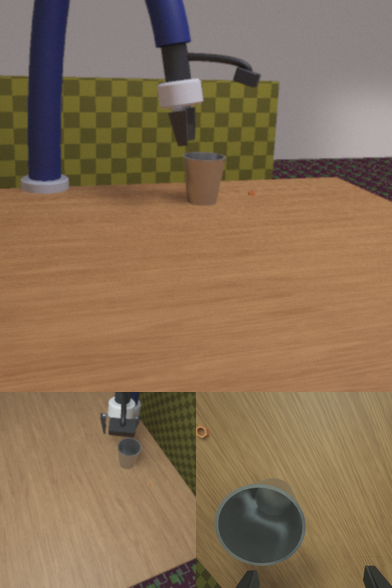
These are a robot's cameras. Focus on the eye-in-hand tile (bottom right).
Along the tool axis, the nut sits beyond the tool tip by 12.5 centimetres.
From the fingertips, the distance to the cup comes to 10.4 centimetres.
To center on the nut, the arm must translate left.
Measured in the wrist cam image, the nut's vertical distance from the end effector's aim line is 8.7 centimetres up.
